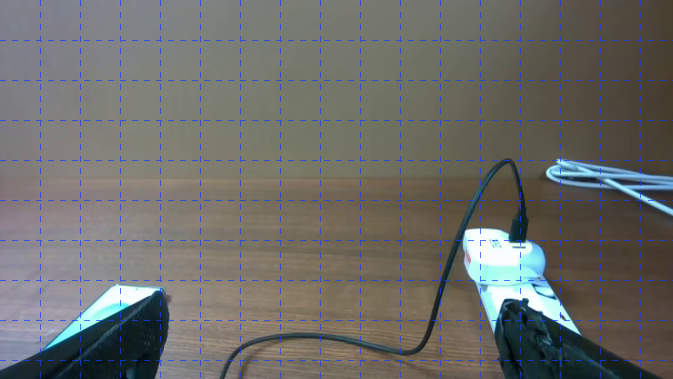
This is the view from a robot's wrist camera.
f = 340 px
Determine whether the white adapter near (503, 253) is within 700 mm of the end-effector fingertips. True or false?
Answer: True.
